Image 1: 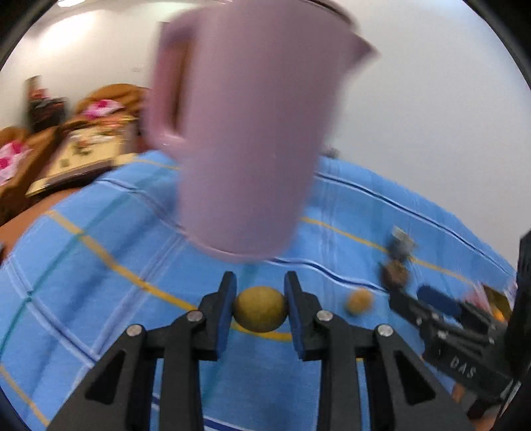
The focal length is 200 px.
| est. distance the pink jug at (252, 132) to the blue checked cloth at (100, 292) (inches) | 6.6 |
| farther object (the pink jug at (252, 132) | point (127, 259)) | point (127, 259) |
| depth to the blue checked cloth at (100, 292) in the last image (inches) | 4.7 |
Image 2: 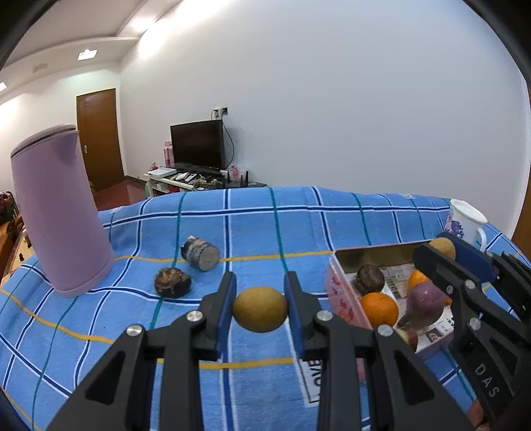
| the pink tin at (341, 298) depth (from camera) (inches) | 7.3 |
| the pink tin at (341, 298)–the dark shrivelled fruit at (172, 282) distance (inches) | 7.3 |
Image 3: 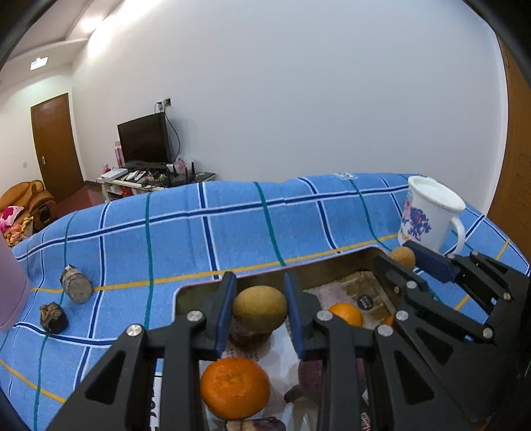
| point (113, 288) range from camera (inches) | 7.7 |
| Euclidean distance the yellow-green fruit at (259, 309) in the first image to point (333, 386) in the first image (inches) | 2.2 |
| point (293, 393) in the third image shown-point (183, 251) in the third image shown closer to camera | point (293, 393) in the third image shown |
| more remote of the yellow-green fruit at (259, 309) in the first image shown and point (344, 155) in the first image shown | point (344, 155) in the first image shown |
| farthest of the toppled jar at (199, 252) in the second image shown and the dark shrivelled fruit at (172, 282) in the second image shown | toppled jar |
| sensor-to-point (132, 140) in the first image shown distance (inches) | 47.4 |
